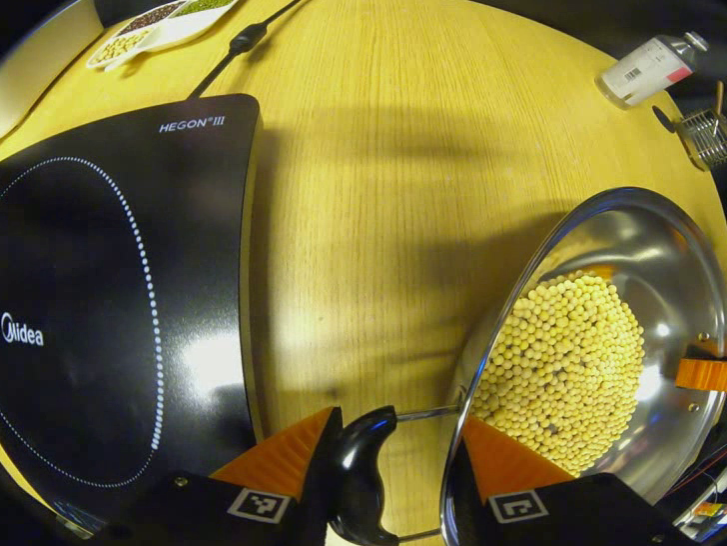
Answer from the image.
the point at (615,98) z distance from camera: 0.223 m
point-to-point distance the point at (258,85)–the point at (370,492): 0.268 m
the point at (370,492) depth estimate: 0.089 m
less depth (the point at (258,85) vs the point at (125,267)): The point at (125,267)
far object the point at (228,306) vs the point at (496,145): The point at (496,145)
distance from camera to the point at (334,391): 0.159 m
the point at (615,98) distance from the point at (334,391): 0.429 m
